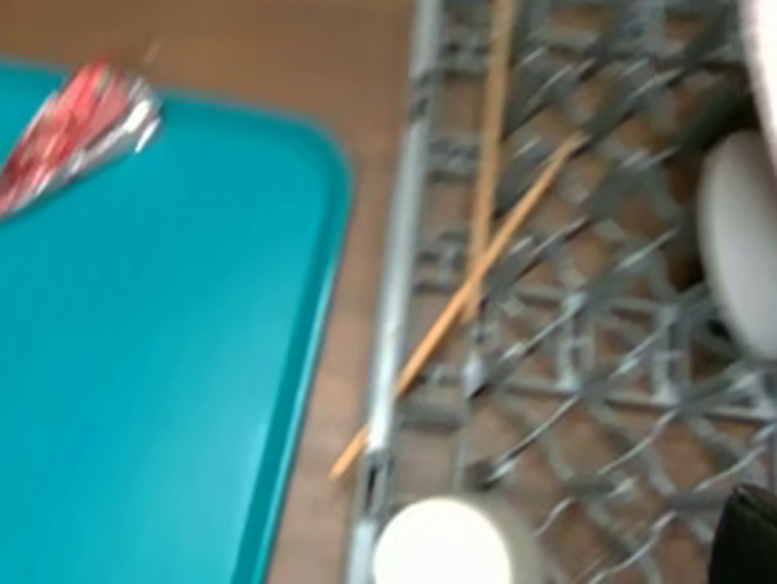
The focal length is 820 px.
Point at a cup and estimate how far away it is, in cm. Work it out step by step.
Pixel: (459, 560)
Opposite edges: (374, 572), (545, 572)
Span in pixels = 545 − 374 = 171 px
True span ≈ 7.4 cm
Depth = focal length × true span / span in pixels = 820 × 7.4 / 171 = 35.5 cm
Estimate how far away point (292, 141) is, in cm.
50.8
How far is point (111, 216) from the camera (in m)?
0.501
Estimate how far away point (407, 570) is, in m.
0.331
